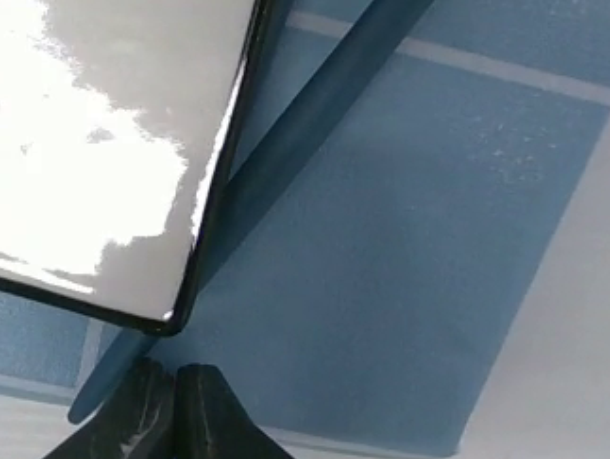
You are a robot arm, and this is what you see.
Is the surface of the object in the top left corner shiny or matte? Shiny
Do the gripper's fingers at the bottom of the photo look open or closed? The gripper looks closed, with its fingers close together.
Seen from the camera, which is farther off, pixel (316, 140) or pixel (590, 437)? Pixel (590, 437).
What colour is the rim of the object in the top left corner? Black
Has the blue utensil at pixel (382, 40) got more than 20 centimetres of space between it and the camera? No.
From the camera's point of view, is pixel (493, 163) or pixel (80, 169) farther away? Pixel (493, 163).
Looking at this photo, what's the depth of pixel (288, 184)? Roughly 13.9 centimetres.
